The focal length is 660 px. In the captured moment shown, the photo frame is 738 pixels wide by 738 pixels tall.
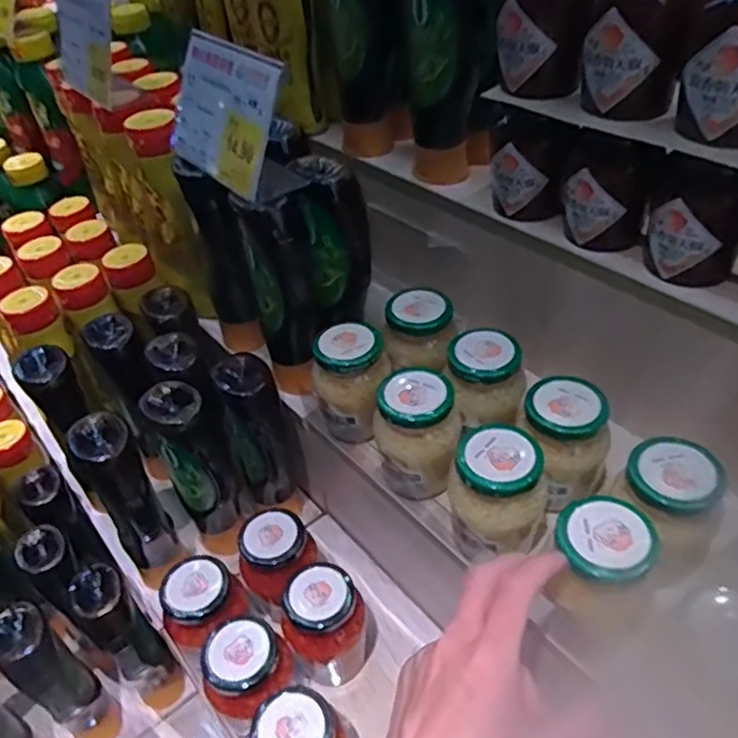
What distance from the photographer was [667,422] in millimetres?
558

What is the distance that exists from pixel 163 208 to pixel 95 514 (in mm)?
365

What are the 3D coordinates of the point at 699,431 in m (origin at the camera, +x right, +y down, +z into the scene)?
(0.268, 0.051, 0.534)

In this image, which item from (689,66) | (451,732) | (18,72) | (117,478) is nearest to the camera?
(451,732)

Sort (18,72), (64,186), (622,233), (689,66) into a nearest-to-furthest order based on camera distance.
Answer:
(689,66) < (622,233) < (18,72) < (64,186)

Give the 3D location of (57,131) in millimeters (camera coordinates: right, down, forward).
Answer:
(-461, -352, 975)

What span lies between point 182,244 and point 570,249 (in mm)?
411

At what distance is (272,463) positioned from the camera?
2.126 feet

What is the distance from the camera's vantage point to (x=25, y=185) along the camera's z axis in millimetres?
985

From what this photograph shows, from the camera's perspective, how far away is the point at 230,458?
646mm

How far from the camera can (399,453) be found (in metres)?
0.513

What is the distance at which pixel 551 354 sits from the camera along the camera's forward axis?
0.597 metres

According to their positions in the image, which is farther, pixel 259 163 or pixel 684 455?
pixel 259 163

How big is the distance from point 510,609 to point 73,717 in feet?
1.735

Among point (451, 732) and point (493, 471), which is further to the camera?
point (493, 471)

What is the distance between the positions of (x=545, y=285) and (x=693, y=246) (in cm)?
13.8

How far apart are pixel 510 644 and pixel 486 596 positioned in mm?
28

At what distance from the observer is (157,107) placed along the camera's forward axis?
0.674 meters

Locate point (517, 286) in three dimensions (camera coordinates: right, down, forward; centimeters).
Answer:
(13.3, -7.4, 59.0)

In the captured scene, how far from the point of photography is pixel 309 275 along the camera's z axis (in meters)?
0.587

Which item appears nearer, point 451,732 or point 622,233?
point 451,732

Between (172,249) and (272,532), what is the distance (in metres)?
0.342

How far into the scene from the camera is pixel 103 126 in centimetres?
69.6
